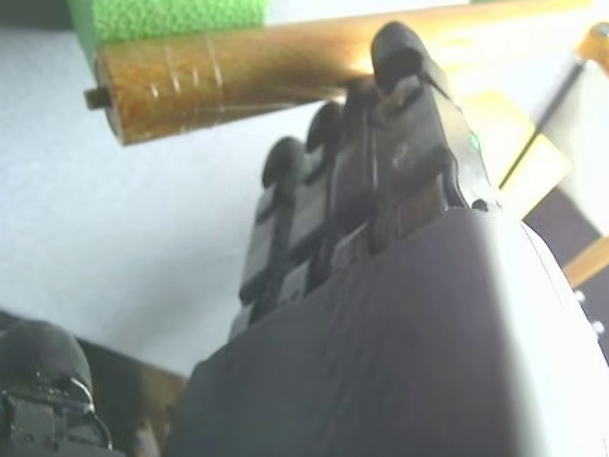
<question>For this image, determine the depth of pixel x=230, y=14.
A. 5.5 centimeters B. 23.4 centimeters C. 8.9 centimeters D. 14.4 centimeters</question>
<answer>D. 14.4 centimeters</answer>
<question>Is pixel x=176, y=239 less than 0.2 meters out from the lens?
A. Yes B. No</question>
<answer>B. No</answer>
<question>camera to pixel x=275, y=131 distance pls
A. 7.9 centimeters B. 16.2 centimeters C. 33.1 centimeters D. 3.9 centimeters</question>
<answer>C. 33.1 centimeters</answer>
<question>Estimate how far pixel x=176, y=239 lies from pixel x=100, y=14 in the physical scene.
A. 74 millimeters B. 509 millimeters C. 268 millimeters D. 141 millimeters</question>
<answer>C. 268 millimeters</answer>
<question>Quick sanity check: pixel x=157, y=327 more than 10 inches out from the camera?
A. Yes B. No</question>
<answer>A. Yes</answer>
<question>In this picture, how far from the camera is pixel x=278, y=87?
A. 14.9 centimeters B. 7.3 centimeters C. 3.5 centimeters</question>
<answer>A. 14.9 centimeters</answer>
